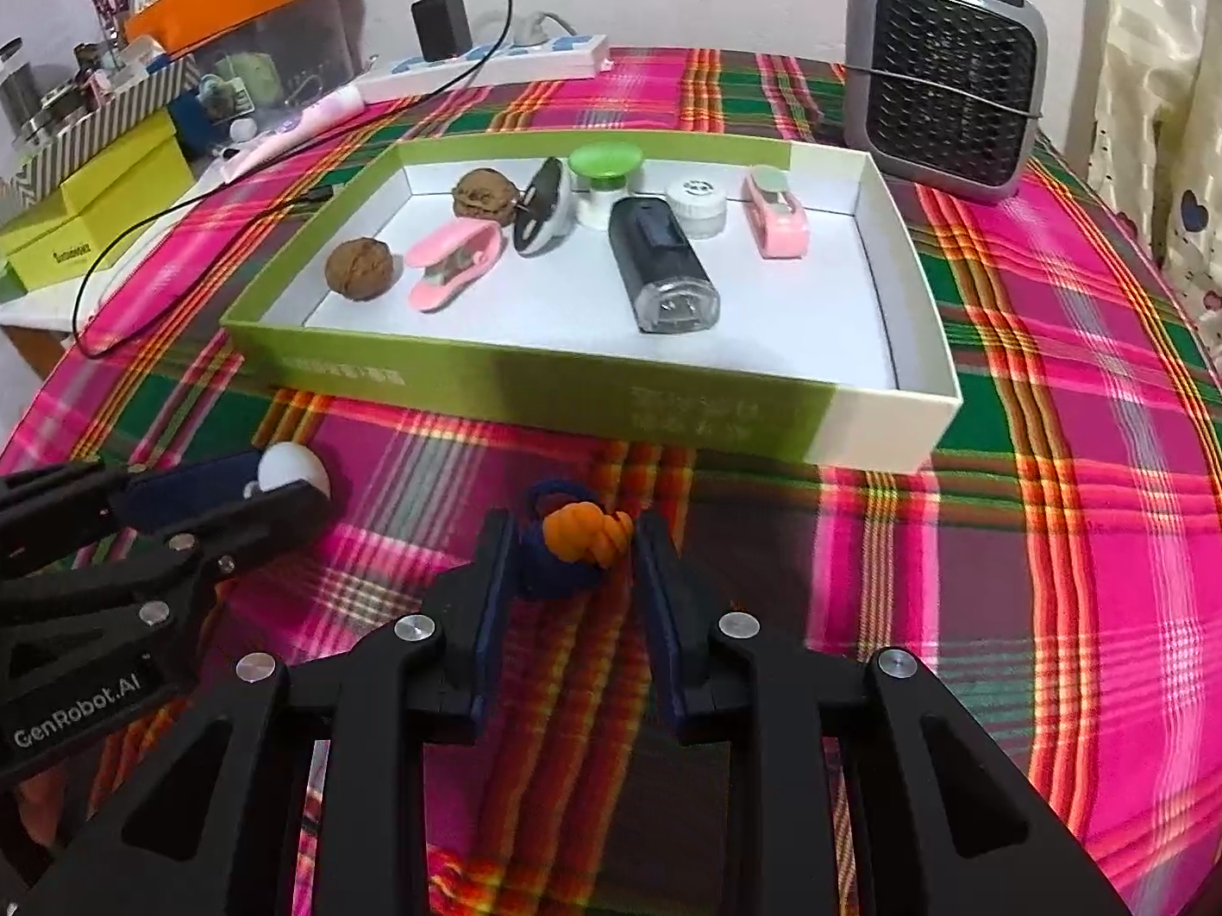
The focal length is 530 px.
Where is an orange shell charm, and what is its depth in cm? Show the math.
Position in the image: (579, 531)
Edge pixels: (581, 561), (592, 503)
Apparent size = √((592 − 581)² + (561 − 503)²) = 59 px
Physical size ≈ 1.3 cm
Distance from the camera = focal length × physical size / apparent size = 530 × 1.3 / 59 = 11.7 cm
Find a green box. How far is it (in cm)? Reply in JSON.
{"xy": [876, 410], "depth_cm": 11.7}
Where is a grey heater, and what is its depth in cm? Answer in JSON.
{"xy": [943, 49], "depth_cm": 17.3}
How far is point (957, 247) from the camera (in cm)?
20.0
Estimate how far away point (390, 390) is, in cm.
16.6
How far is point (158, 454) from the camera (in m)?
0.179
